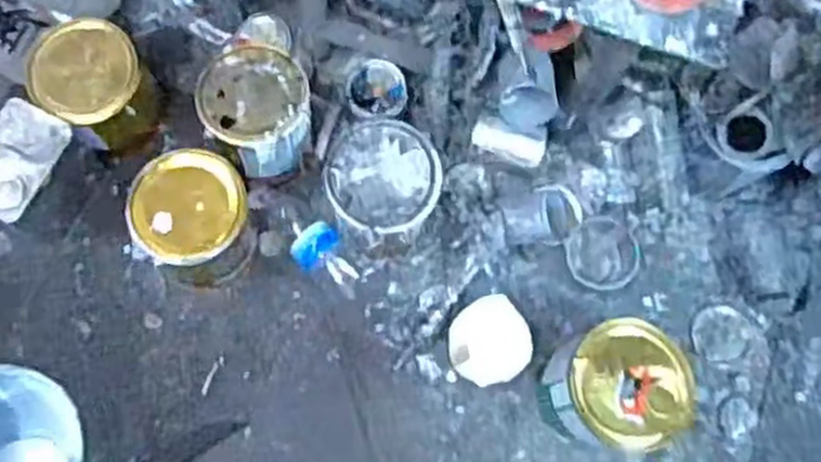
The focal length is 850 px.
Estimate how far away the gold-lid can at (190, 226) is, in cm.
125.0
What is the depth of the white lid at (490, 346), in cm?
122.7
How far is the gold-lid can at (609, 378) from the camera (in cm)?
117.8
